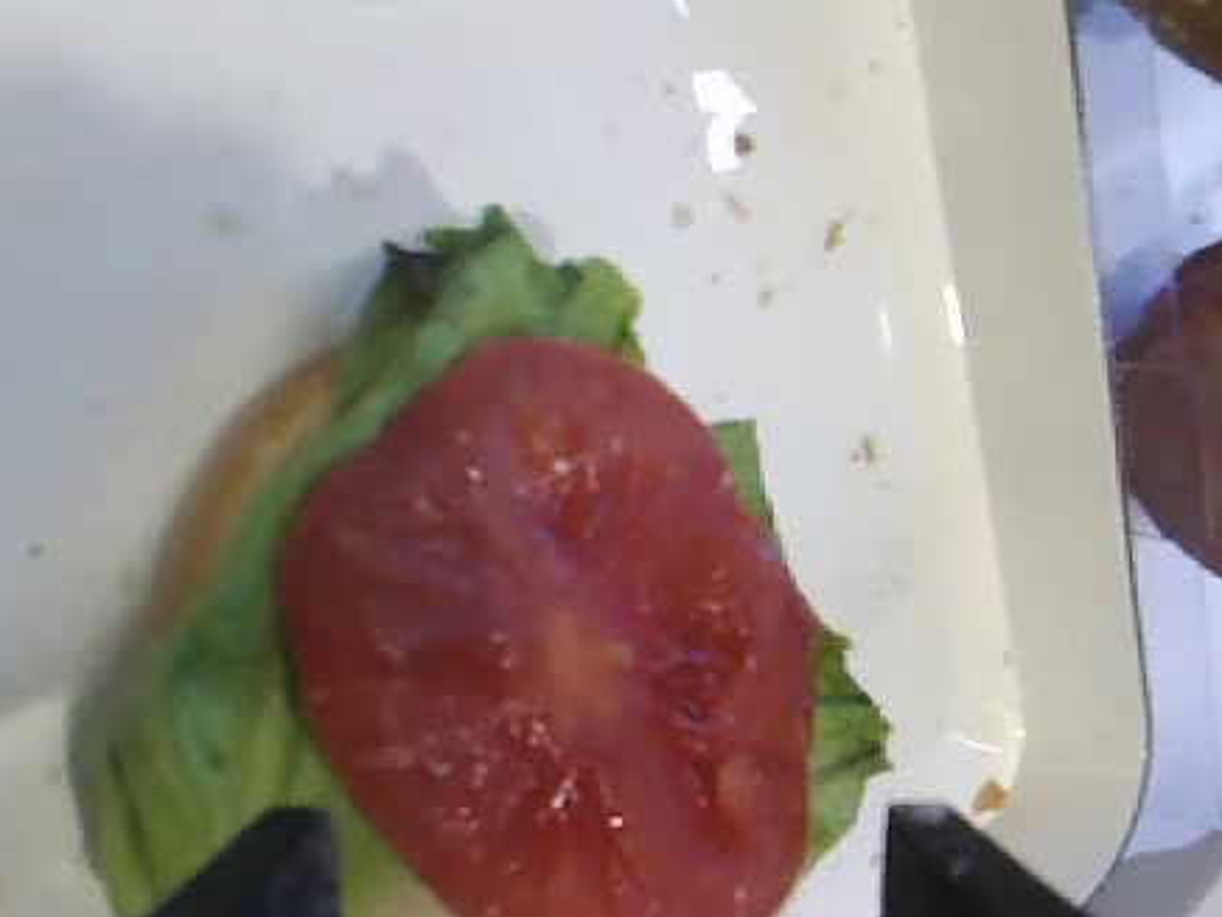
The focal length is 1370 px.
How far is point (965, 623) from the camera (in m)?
0.28
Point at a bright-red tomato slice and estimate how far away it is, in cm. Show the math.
Location: (553, 635)
Edge pixels: (387, 835), (755, 519)
Span in pixels = sqrt((755 - 387)^2 + (835 - 519)^2) = 485 px
True span: about 6.3 cm
Distance = focal length * true span / span in pixels = 1370 * 6.3 / 485 = 17.8 cm
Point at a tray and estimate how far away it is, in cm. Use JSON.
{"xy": [29, 217], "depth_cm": 14.8}
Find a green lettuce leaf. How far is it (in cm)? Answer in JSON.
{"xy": [191, 747], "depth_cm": 15.2}
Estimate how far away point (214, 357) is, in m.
0.16
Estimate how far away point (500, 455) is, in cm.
15.8
